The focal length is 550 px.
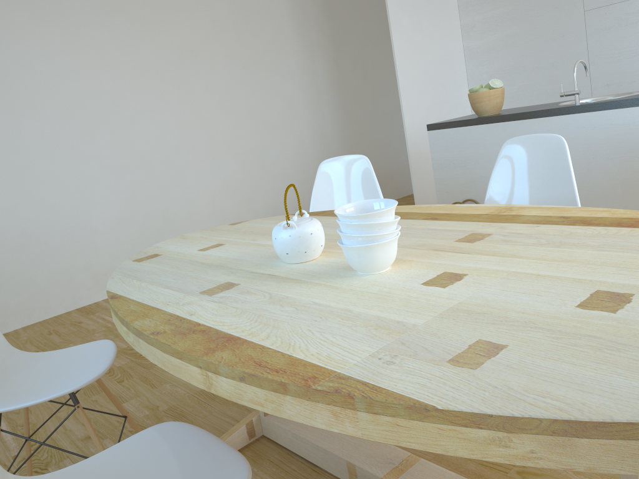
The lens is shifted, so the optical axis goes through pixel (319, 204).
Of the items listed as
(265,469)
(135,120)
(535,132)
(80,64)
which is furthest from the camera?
(135,120)

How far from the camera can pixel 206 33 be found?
4878mm

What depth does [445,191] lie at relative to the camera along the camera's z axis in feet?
11.1

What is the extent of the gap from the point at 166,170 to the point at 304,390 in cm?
407

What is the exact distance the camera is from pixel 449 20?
4.94 meters

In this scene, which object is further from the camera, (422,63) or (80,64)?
(422,63)

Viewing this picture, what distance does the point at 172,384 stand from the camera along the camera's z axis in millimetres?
2591

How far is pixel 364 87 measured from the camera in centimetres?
616

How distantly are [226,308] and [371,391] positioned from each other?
21.5 inches

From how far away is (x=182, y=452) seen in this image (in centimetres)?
118

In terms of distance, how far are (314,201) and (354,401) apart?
1995 millimetres

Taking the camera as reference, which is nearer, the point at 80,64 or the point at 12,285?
the point at 12,285

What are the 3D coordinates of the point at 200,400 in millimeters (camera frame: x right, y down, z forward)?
(-513, 847, 2385)

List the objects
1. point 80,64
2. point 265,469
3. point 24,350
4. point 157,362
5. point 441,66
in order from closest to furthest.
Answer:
point 157,362, point 265,469, point 24,350, point 80,64, point 441,66

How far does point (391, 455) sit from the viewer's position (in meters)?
1.63

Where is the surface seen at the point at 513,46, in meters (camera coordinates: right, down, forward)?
(1.66, -1.35, 4.72)

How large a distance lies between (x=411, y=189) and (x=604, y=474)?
17.2 ft

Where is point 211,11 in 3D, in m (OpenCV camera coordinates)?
(-0.96, -1.72, 4.91)

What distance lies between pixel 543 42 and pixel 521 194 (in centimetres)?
286

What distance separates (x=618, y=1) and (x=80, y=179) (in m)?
4.21

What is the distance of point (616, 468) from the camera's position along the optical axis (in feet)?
2.03

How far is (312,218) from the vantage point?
1.54 m

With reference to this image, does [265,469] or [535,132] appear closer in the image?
[265,469]
